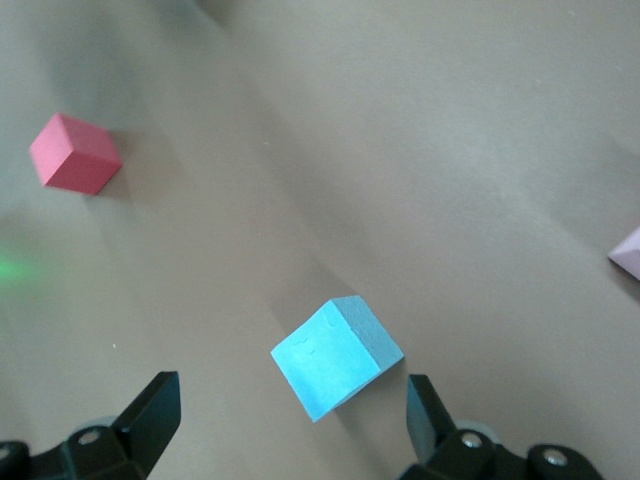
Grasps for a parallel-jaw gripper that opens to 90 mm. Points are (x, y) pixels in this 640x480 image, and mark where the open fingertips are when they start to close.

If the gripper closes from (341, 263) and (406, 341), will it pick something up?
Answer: No

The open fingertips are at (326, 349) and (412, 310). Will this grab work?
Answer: No

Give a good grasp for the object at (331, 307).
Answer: [[311, 302], [377, 404]]

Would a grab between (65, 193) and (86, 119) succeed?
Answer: Yes

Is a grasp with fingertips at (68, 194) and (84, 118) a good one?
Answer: Yes

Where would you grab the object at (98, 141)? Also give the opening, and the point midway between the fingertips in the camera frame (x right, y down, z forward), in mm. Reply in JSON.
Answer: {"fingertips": [[69, 194], [85, 118]], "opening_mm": 90, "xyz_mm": [-286, -99, 447]}

